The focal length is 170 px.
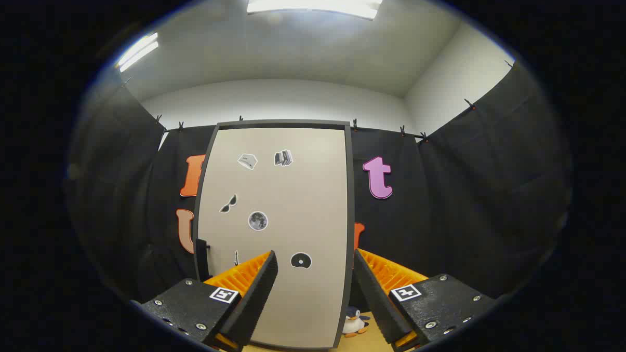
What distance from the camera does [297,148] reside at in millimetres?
404

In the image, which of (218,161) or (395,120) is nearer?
(218,161)

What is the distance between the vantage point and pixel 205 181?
0.374 meters

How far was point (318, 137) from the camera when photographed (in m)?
0.415

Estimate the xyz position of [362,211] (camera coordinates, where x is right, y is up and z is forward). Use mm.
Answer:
(254, -206, 834)

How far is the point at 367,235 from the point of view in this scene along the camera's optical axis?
785 mm

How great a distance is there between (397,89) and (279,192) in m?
2.227

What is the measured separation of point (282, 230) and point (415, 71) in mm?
2263

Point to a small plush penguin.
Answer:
[354,321]

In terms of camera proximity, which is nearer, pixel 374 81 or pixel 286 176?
pixel 286 176

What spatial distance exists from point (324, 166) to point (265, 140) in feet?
0.552

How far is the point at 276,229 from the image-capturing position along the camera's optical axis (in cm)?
33.8

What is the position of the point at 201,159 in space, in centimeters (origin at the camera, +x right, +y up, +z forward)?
(-71.9, 13.1, 92.7)

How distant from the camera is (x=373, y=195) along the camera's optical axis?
87.4cm

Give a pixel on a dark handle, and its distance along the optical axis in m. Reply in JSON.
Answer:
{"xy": [201, 258], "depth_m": 0.289}

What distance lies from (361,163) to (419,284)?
0.924 m

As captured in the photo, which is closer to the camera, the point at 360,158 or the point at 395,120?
the point at 360,158

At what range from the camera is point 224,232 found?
0.331m

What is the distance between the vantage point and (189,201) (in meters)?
0.802
